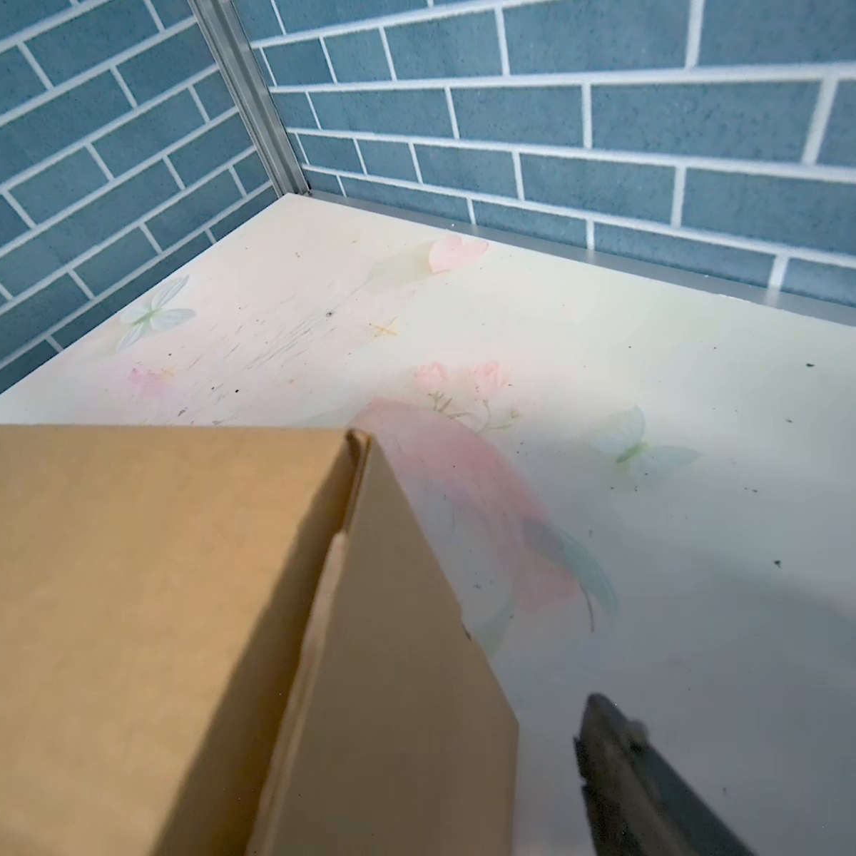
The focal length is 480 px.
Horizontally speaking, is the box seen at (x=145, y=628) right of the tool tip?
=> no
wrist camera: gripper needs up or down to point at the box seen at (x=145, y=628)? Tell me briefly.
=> Up, in its own frame.
